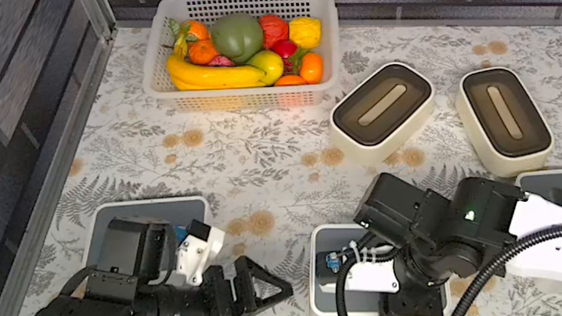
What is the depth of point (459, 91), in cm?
104.2
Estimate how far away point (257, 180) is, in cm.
99.9
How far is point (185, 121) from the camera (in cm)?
107.2
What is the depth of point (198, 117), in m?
1.081
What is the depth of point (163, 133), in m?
1.057
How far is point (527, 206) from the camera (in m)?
0.516
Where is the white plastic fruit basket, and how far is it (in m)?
(210, 48), 1.097 m
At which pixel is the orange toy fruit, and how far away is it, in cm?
(311, 66), 108.5 cm
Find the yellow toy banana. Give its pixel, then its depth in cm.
(185, 77), 102.0 cm
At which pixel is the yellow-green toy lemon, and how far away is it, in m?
(268, 60), 1.061 m
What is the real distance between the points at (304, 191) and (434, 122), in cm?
28.0
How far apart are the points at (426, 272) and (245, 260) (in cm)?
20.3
